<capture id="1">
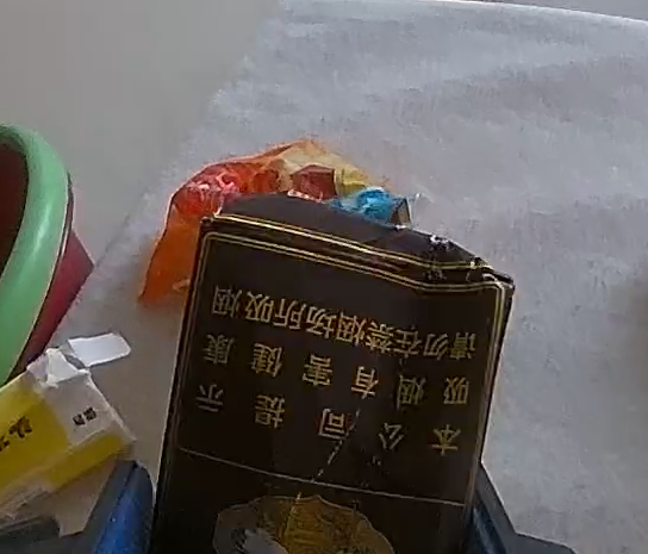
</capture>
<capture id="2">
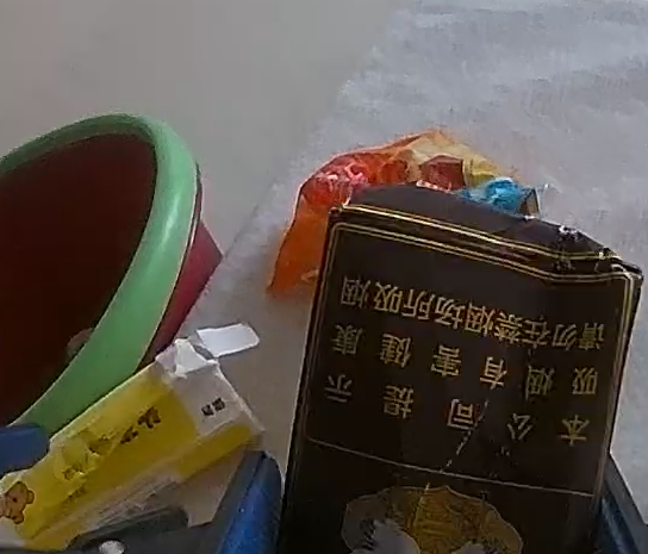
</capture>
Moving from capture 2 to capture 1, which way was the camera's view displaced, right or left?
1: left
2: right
2: right
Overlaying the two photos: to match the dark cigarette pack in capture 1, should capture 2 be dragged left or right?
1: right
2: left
2: left
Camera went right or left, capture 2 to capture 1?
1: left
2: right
2: right
